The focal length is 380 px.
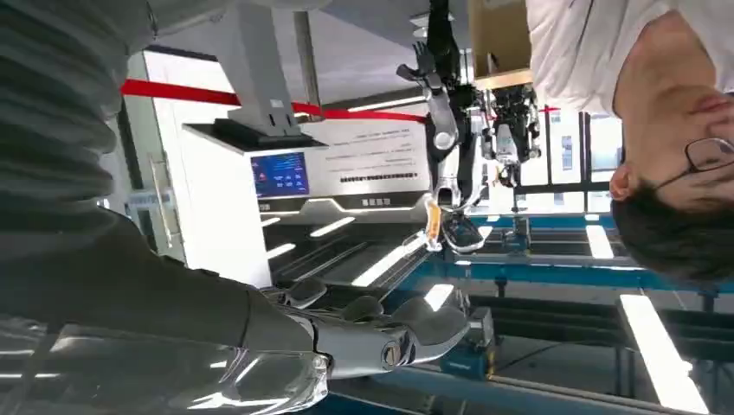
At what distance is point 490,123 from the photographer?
4.30m

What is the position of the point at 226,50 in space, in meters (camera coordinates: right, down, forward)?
(-0.511, -0.580, 1.345)

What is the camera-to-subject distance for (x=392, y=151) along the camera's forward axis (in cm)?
799.4

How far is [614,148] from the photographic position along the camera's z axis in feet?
22.45

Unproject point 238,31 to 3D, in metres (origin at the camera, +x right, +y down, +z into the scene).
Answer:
(-0.452, -0.628, 1.301)

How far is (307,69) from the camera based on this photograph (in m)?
1.88

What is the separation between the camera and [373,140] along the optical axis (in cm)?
814.9

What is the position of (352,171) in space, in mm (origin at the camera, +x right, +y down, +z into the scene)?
(-344, -893, 8549)

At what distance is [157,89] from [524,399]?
233.6 cm

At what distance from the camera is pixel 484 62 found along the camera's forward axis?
2276 millimetres

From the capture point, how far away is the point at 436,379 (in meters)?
2.33

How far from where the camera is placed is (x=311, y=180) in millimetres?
9130

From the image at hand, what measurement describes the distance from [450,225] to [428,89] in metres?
0.76

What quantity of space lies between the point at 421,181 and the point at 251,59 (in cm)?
667.0

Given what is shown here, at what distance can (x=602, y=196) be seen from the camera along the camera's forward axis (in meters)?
7.06

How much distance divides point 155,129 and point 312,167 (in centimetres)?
598.4
